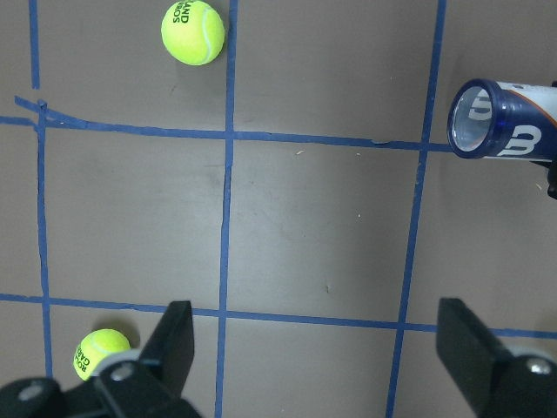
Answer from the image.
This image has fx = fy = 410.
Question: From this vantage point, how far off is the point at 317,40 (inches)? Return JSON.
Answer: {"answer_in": 18.8}

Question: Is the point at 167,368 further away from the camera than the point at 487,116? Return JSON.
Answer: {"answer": false}

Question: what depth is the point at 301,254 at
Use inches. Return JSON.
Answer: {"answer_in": 20.8}

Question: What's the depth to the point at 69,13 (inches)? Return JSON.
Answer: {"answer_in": 18.8}

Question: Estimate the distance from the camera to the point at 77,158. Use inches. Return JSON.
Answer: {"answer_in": 20.1}

